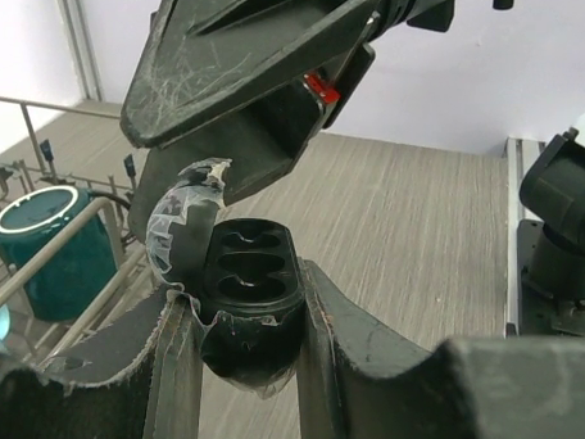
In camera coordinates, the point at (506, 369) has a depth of 3cm.
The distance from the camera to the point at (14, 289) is 21cm.
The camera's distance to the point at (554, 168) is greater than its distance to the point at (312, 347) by 32cm.
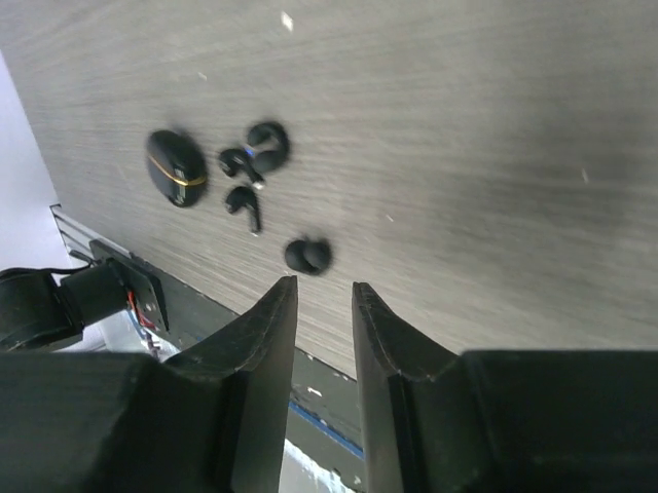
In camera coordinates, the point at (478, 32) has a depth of 12cm.
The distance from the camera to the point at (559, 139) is 12cm.
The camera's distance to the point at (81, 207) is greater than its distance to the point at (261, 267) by 27cm.
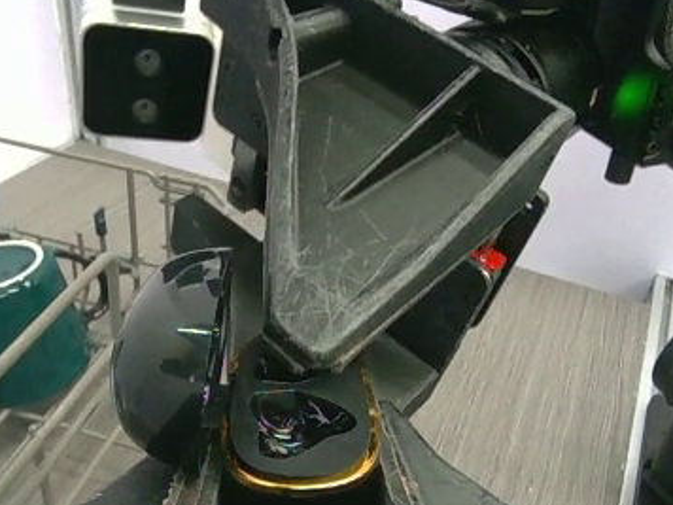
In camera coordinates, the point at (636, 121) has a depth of 26cm.
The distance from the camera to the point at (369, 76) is 17cm.
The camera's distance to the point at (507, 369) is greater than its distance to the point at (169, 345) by 54cm.
